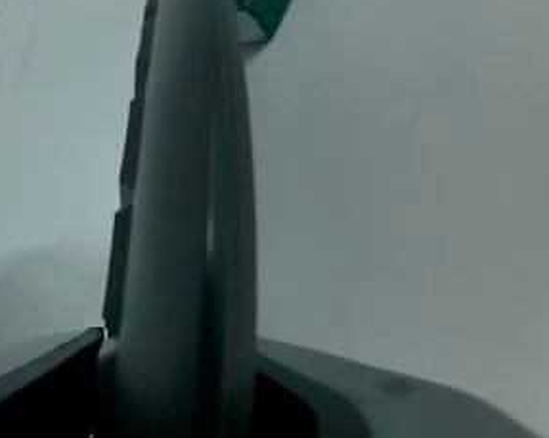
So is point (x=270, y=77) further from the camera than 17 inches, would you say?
no
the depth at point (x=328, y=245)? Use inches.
about 7.9 inches
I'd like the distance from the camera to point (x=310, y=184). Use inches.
about 7.7 inches
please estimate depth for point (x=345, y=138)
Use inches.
about 7.7 inches
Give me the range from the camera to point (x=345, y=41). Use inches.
about 7.4 inches
